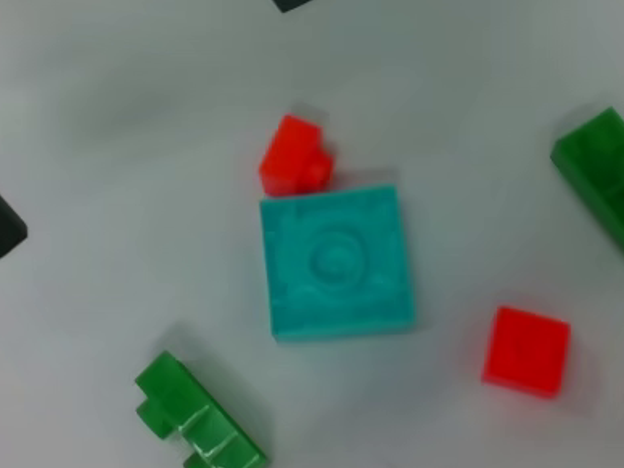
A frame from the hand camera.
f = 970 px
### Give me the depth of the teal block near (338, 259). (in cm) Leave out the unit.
21.8

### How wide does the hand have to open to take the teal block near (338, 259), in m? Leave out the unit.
0.032

